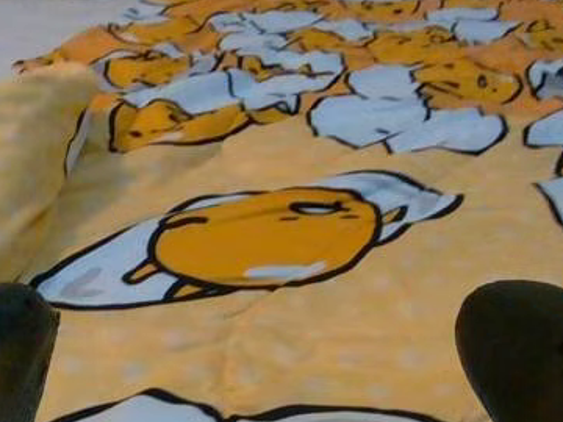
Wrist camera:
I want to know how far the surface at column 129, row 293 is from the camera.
34.5 cm, roughly.

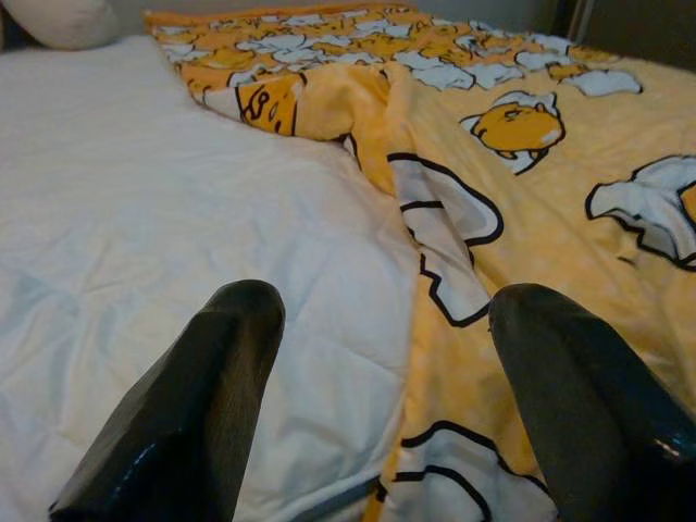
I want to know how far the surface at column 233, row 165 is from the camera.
49.4 cm, roughly.

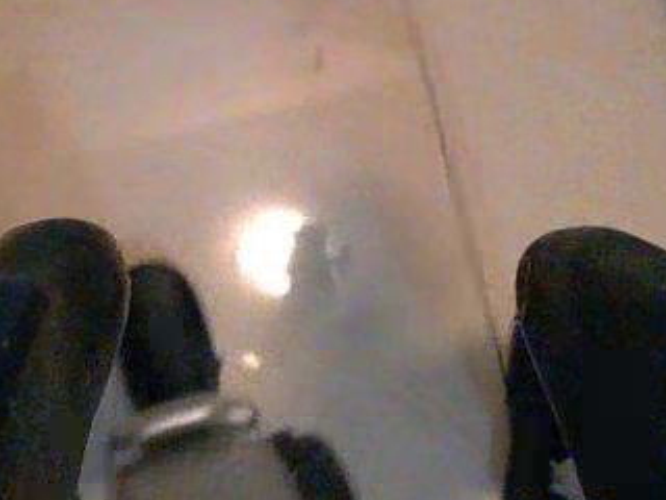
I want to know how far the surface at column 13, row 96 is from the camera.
59.8 cm, roughly.

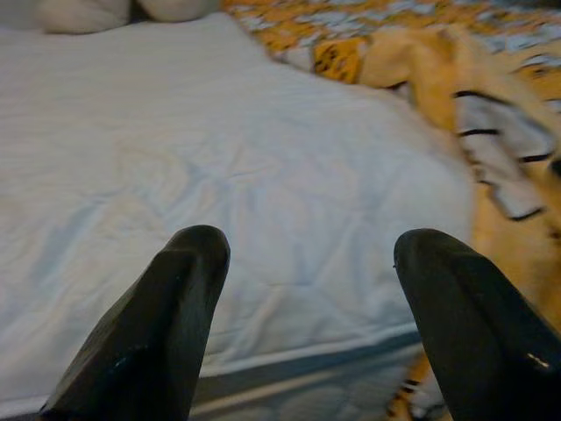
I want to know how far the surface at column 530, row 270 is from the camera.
30.8 cm, roughly.

